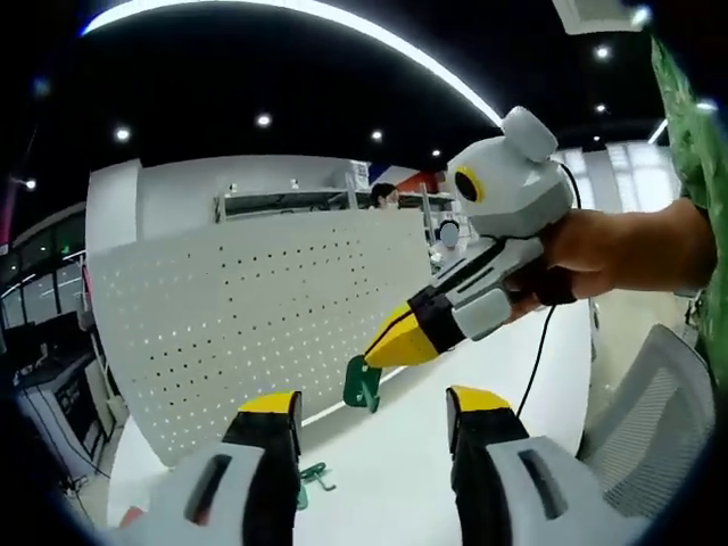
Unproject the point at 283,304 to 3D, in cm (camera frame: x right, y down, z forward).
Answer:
(-14.0, 4.2, 37.0)

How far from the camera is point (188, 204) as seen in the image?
2.025 meters

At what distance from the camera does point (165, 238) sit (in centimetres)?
24.8

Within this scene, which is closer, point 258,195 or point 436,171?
point 258,195

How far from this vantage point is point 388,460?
0.879ft

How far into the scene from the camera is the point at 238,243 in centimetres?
32.3

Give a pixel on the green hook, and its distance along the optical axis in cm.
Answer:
(363, 385), 15.8 cm

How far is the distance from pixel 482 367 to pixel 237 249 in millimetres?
521

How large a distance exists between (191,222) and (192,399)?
2.602 m

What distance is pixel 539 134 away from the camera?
0.094 m

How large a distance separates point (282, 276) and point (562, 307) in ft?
2.715

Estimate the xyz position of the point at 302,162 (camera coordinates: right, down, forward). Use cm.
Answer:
(-95.2, -162.0, 298.2)

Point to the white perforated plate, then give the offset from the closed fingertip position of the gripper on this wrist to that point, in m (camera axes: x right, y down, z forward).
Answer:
[262, 319], offset (-0.166, 0.013, 0.221)

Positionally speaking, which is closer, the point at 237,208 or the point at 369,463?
the point at 369,463

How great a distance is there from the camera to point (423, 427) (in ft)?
1.071

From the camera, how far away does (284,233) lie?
373 millimetres

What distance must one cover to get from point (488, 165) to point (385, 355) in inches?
5.25

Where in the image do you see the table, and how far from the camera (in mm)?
(398, 478), 229 mm

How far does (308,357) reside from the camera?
39.3 centimetres

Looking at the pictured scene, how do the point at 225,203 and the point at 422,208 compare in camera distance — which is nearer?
the point at 225,203
